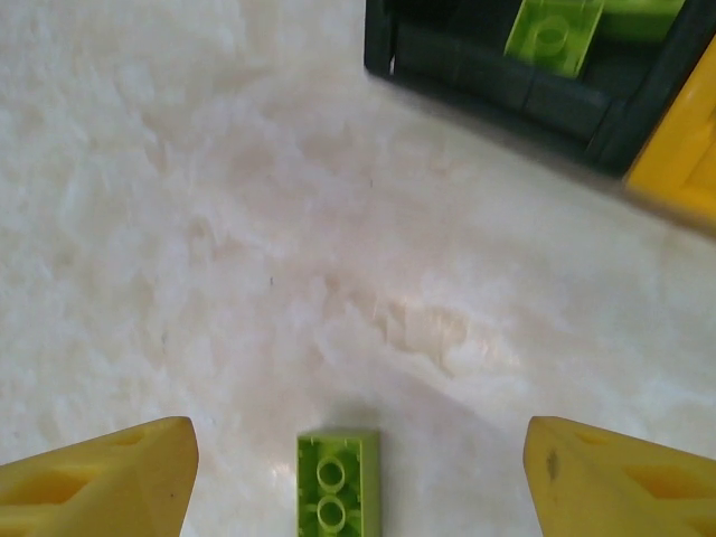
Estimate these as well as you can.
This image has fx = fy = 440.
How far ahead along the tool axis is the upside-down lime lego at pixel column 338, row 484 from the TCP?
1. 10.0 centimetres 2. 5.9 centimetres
2.
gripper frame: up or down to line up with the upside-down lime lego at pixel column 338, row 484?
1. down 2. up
1.
